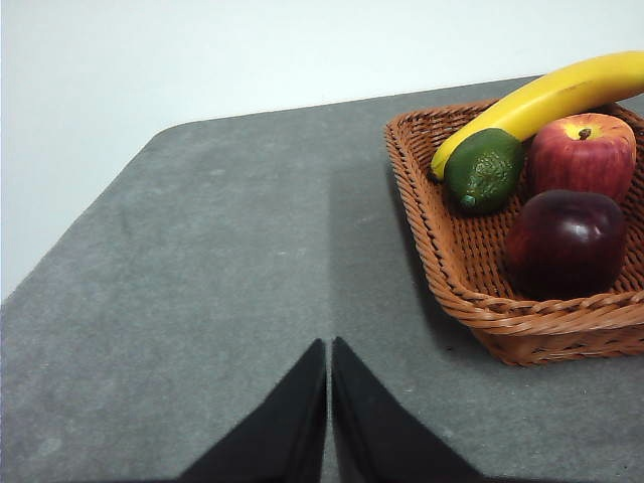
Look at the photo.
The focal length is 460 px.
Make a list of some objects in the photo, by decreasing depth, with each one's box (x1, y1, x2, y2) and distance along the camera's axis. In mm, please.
- yellow banana: [431, 50, 644, 180]; 371 mm
- green avocado: [445, 128, 525, 214]; 335 mm
- brown wicker basket: [384, 100, 644, 365]; 324 mm
- red apple: [526, 113, 636, 203]; 299 mm
- dark red apple: [505, 190, 627, 300]; 244 mm

